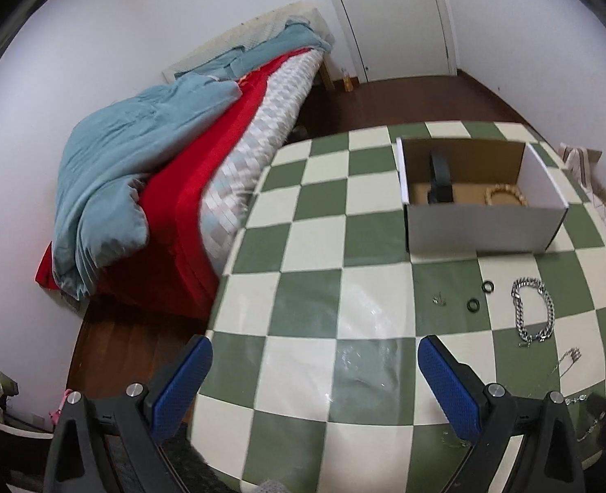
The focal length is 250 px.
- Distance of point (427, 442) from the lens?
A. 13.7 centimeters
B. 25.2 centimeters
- A.
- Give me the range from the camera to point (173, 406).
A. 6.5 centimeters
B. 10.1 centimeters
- A.
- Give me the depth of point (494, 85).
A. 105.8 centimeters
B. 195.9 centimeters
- A.
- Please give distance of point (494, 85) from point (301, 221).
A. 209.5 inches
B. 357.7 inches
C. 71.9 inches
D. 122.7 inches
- C.
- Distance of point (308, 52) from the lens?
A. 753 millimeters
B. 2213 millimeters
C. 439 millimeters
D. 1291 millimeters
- D.
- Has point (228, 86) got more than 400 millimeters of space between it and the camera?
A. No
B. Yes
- B.
